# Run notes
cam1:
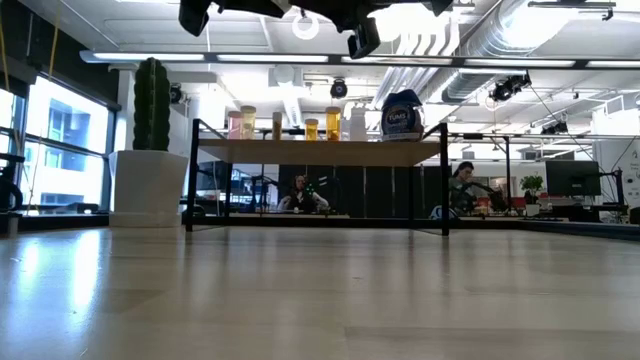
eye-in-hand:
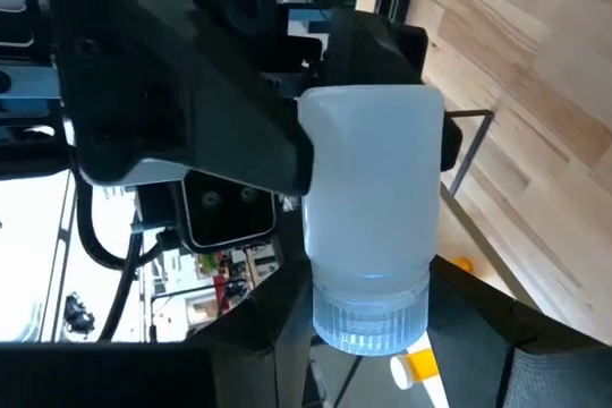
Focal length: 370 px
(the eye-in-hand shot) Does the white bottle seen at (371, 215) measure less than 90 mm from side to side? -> Yes
